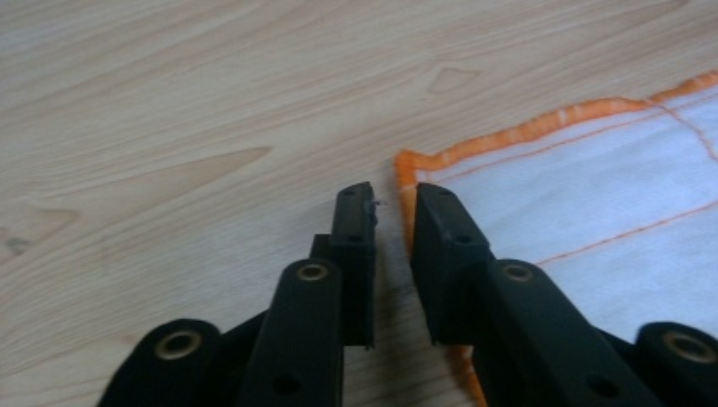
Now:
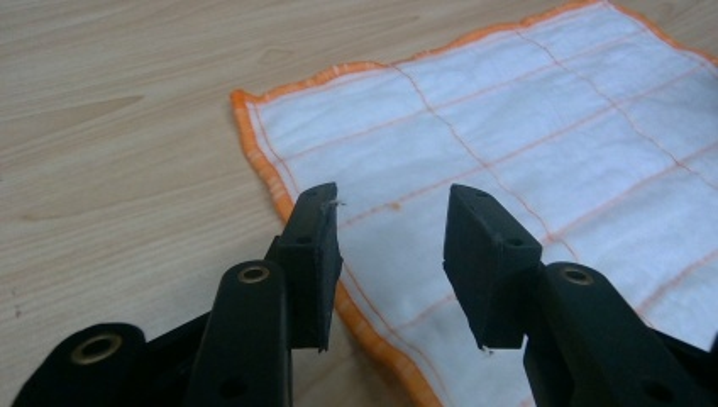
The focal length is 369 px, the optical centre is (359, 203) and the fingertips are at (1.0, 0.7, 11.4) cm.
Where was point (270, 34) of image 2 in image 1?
[445, 45]
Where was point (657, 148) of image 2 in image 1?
out of view
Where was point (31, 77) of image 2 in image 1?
[144, 114]
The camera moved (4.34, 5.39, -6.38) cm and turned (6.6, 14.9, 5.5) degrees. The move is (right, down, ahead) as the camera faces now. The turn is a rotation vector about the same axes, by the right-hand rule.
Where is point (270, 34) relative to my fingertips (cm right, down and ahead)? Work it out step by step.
In image 1: (445, 45)
Lens distortion: small
Without the rotation = (445, 45) rotated by (-6.6, -14.9, -5.5) degrees = (334, 93)
Disparity in x = 334 − 270 = 64 px
Pixels from centre = 334 − 359 = -25 px
Depth = (focal length × move right − pixels from centre × move ahead) / disparity = (369 × 4.34 − (-25) × (-6.38)) / 64 = (1601.46 − 159.5) / 64 = 1441.96 / 64 = 22.5 cm
Right of the camera = (x − centre x) × depth / focal length = (270 − 359) × 22.5 / 369 = -5.4 cm
Down from the camera = (y − centre y) × depth / focal length = (34 − 203) × 22.5 / 369 = -10.3 cm
Offset = (right, down, depth) − fingertips = (-5.4, -10.3, 22.5) − (1.0, 0.7, 11.4) = (-6.4, -11.0, 11.1) cm
Would the fingertips close on that exact spot? no
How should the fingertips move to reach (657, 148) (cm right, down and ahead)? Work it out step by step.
In image 1: out of view, so can't triangulate
Depth by eye ≈ 19.7 cm
Right of the camera ≈ 16.1 cm
Down from the camera ≈ -3.0 cm
Offset = (right, down, depth) − fingertips = (16.1, -3.0, 19.7) − (1.0, 0.7, 11.4) = (15.1, -3.7, 8.3) cm
Would the fingertips close on that exact spot? no
